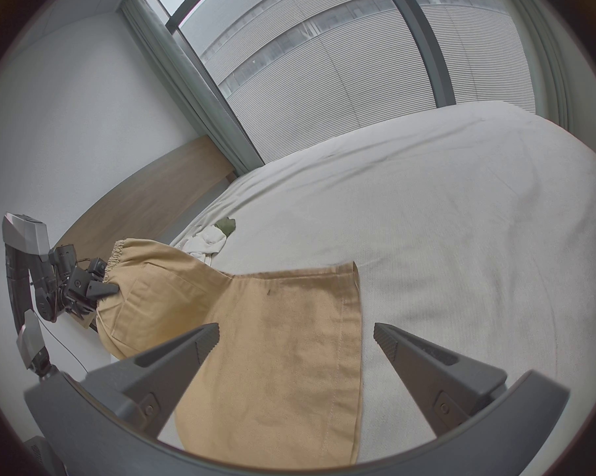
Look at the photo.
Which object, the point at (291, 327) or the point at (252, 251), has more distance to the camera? The point at (252, 251)
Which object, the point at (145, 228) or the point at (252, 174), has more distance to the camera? The point at (252, 174)
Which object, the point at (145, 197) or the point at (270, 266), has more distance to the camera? The point at (145, 197)
